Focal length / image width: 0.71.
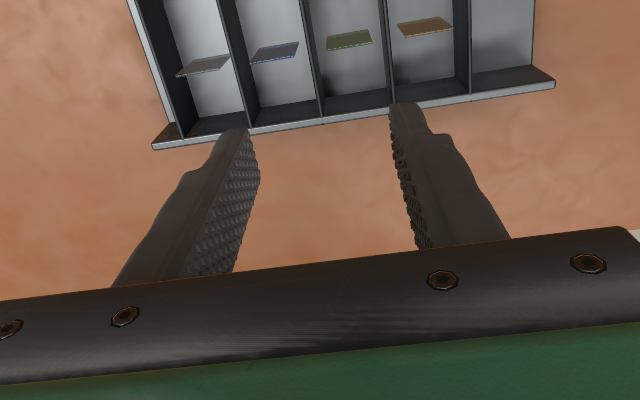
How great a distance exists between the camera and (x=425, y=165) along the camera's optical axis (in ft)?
0.406

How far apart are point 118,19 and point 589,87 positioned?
35.5 cm

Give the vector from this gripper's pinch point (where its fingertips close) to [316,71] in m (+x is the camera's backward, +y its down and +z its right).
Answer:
(-0.119, -0.062, -0.003)

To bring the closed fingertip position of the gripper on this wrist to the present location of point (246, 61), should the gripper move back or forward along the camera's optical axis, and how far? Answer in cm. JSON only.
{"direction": "forward", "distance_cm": 14.2}

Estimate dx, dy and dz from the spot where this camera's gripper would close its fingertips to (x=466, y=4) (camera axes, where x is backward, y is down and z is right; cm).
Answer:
(-9.3, -9.5, 8.8)

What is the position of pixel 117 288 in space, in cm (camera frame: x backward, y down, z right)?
(-8.1, 1.6, -3.6)

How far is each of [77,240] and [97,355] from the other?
16.36 inches

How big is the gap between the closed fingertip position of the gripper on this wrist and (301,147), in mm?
197

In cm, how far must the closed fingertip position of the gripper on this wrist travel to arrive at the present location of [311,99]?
17.5

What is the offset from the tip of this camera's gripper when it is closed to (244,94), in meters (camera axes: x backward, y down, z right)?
(-0.124, -0.048, -0.052)

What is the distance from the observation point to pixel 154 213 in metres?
0.415

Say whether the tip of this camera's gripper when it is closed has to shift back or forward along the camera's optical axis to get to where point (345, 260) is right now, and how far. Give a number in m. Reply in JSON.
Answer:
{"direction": "back", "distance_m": 0.108}

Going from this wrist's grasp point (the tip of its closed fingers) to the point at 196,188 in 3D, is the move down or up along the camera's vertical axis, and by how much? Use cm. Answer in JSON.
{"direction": "down", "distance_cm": 1.9}

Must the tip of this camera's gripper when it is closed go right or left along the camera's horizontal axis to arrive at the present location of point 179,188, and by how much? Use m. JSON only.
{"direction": "left", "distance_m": 0.044}

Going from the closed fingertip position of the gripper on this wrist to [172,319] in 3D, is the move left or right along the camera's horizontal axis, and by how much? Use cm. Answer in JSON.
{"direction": "left", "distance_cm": 2.4}

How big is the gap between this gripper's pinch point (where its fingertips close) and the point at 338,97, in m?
0.169

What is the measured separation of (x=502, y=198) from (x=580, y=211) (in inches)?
2.79

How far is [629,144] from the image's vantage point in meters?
0.369

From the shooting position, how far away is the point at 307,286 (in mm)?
73

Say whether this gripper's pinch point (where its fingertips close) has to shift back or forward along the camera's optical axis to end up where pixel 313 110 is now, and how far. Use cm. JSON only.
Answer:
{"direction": "forward", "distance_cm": 14.2}
